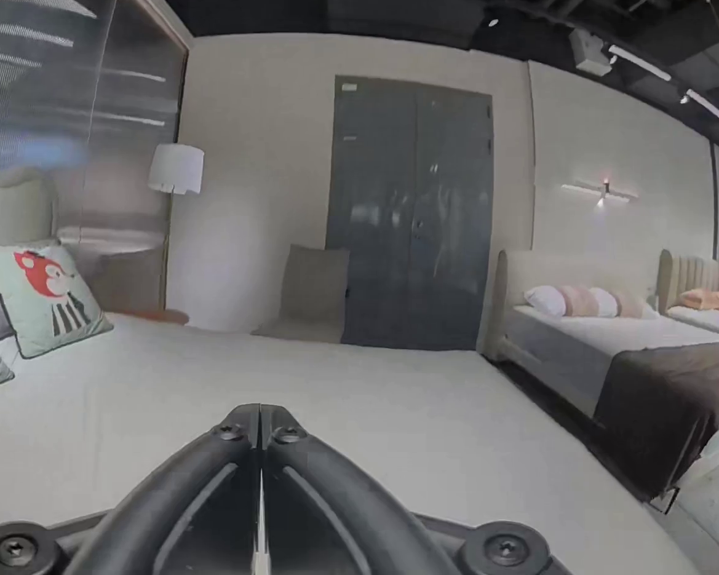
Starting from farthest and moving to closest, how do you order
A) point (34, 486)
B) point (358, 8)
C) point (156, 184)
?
1. point (358, 8)
2. point (156, 184)
3. point (34, 486)

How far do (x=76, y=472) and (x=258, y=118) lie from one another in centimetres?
289.5

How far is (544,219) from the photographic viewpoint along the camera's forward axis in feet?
9.876

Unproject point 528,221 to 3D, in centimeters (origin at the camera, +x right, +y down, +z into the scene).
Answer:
(158.8, -56.6, 303.0)

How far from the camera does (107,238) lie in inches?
70.72

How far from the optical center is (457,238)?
299.0 centimetres

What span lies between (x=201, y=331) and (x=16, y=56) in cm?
153.0

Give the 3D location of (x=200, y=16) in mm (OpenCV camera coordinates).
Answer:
(-1384, -2641, 2433)

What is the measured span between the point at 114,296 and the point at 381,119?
99.54 inches

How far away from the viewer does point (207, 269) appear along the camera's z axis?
2733 millimetres

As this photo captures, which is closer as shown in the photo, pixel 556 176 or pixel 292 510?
pixel 292 510

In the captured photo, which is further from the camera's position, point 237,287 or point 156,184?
point 237,287

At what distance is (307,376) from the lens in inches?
40.10

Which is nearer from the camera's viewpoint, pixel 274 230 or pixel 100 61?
pixel 100 61

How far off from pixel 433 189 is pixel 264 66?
72.38 inches

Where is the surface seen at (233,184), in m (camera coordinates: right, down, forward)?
(-1.032, -0.861, 2.689)

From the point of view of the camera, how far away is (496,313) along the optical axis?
9.900 feet

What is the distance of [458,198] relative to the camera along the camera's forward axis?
9.641 feet

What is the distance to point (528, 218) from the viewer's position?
3.027 m

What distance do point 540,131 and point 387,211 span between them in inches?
68.63

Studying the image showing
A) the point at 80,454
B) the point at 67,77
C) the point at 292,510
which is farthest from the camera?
the point at 67,77

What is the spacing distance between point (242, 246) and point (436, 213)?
5.480 feet

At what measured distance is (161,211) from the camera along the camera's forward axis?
8.153ft
